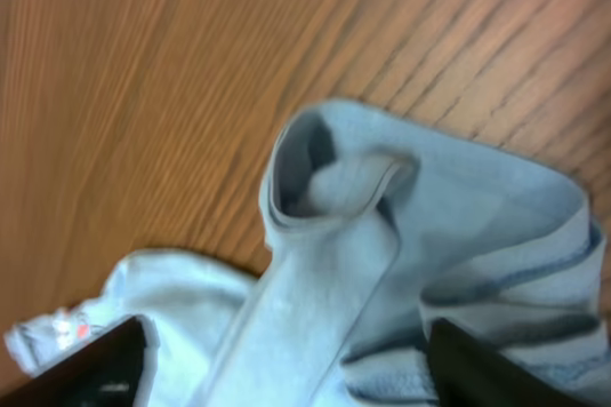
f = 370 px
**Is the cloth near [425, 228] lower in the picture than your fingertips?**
No.

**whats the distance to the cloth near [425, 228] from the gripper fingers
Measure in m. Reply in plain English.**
Distance is 0.074 meters.

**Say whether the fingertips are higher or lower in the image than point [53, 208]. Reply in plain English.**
The fingertips are lower in the image.

